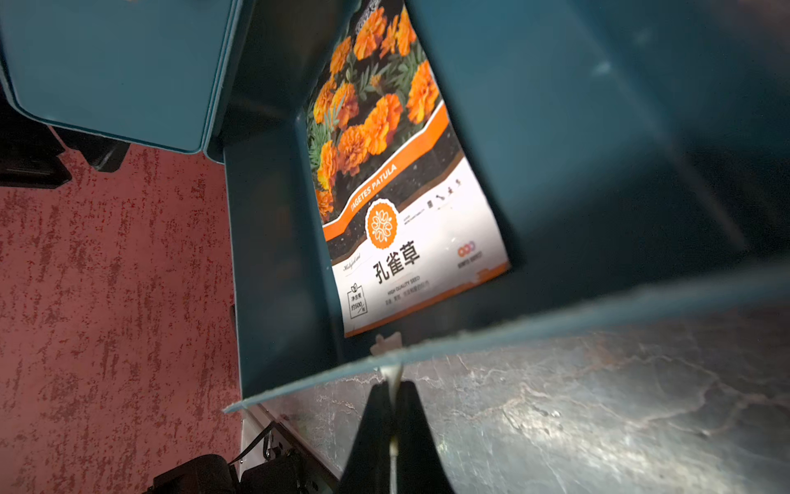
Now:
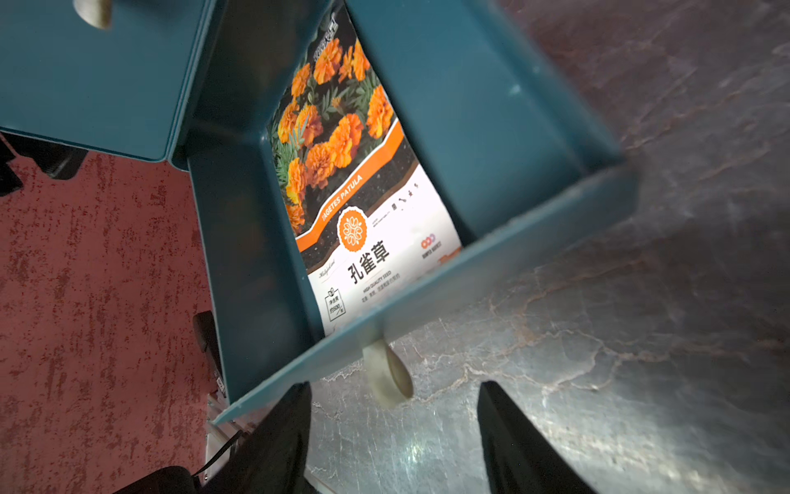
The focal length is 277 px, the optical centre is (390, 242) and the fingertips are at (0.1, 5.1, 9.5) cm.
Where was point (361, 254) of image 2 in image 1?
[388, 252]
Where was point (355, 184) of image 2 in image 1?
[389, 174]
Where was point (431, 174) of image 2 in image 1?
[476, 169]
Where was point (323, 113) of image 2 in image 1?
[361, 92]
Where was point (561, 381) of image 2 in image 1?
[652, 418]
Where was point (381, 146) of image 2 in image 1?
[421, 132]
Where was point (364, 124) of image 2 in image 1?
[404, 106]
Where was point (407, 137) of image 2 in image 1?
[453, 123]
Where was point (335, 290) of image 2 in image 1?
[358, 286]
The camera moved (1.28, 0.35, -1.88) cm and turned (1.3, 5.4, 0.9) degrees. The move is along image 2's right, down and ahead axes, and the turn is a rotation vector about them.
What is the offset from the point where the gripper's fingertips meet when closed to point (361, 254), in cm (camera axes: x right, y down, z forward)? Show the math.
Same point in image 1: (388, 252)
Lens distortion: small
Without the rotation = (388, 252) rotated by (-1.3, -5.4, -0.9) degrees = (362, 259)
Disparity in y = 259 - 254 = 5 px, too small to triangulate
Estimated depth ~ 15.8 cm
Right of the camera = (x - centre x) * depth / focal length = (361 - 390) * 15.8 / 277 = -1.7 cm
Down from the camera = (y - centre y) * depth / focal length = (254 - 242) * 15.8 / 277 = 0.7 cm
Offset = (right, down, depth) - fingertips = (-1.7, 0.7, 15.8) - (0.1, 5.1, 9.5) = (-1.8, -4.4, 6.3) cm
Between the fingers? no
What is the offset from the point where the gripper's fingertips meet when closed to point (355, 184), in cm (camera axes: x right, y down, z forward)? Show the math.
Same point in image 1: (389, 174)
Lens distortion: small
Without the rotation = (389, 174) rotated by (-1.3, -5.4, -0.9) degrees = (362, 181)
Disparity in x = 362 - 355 = 7 px, too small to triangulate
Estimated depth ~ 15.9 cm
Right of the camera ~ -2.0 cm
Down from the camera ~ -3.1 cm
Offset = (right, down, depth) - fingertips = (-2.0, -3.1, 15.9) - (0.1, 5.1, 9.5) = (-2.1, -8.2, 6.4) cm
Between the fingers? no
